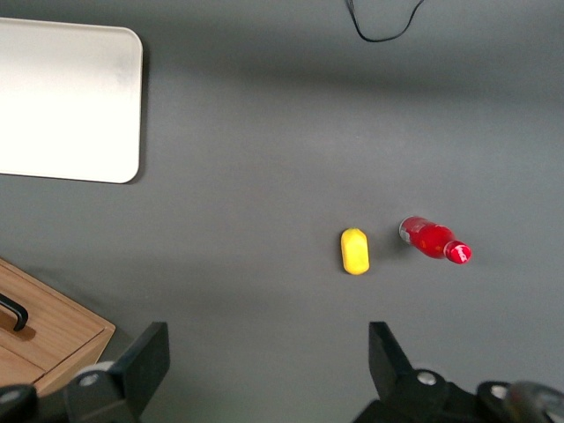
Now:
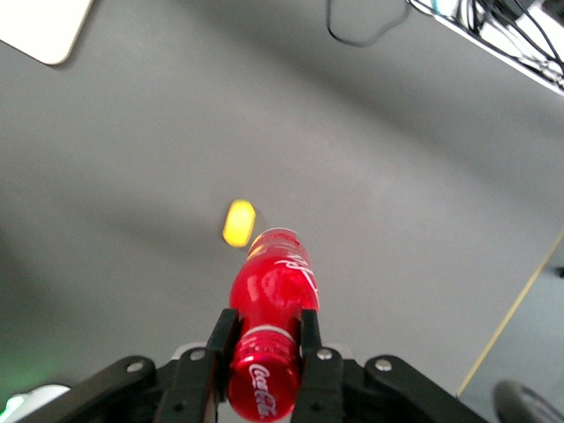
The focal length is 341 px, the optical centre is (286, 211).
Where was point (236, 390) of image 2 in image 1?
moved
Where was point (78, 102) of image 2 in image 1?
[163, 203]
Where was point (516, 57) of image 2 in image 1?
out of view
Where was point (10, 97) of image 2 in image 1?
[104, 225]
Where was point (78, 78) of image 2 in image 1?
[155, 183]
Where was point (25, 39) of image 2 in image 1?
[98, 169]
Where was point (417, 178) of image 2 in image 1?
[504, 135]
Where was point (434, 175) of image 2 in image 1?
[520, 125]
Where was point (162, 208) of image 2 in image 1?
[275, 266]
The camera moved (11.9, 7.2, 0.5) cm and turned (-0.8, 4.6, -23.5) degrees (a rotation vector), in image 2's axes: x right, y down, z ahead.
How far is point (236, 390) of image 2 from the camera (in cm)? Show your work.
Match in image 1: it moved, so can't triangulate
Depth by eye ~ 11.3 cm
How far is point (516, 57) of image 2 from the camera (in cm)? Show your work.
Match in image 1: out of view, so can't triangulate
Depth by eye ~ 58.6 cm
